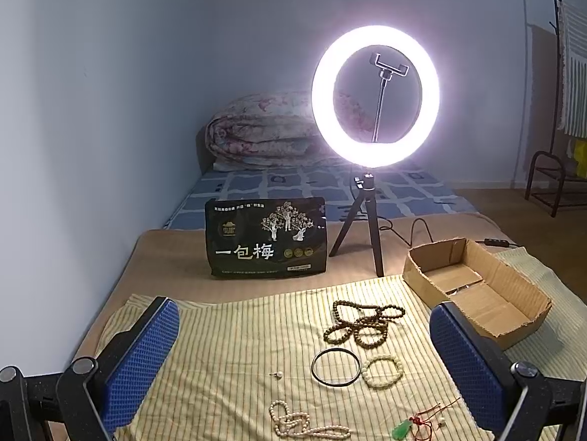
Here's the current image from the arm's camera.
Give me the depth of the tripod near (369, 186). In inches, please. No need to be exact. 23 in.
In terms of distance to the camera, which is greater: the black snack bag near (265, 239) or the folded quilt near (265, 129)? The folded quilt.
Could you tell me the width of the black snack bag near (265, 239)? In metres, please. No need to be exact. 0.15 m.
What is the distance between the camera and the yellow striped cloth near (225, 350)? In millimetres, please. 423 mm.
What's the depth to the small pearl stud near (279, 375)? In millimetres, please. 382 mm.
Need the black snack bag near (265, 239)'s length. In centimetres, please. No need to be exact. 24 cm.
